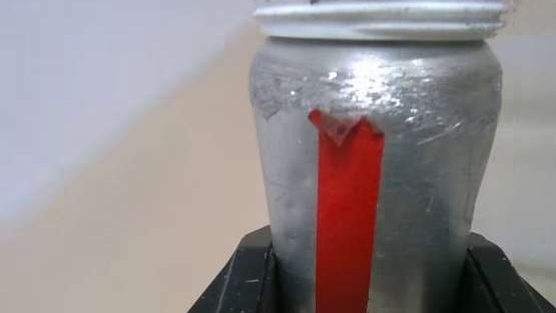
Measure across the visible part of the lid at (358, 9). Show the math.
Physical size ≈ 3.8 cm
Opposite edges: (256, 9), (508, 9)
Size in the image = 508 − 256 = 252 px
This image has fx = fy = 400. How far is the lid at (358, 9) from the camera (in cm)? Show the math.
Depth = focal length × physical size ÷ size in the image = 400 × 3.8 ÷ 252 = 6.0 cm
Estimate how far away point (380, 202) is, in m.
0.062
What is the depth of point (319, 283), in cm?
6.9
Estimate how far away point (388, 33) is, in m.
0.056
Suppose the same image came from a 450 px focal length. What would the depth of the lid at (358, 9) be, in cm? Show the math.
Depth = focal length × physical size ÷ size in the image = 450 × 3.8 ÷ 252 = 6.8 cm
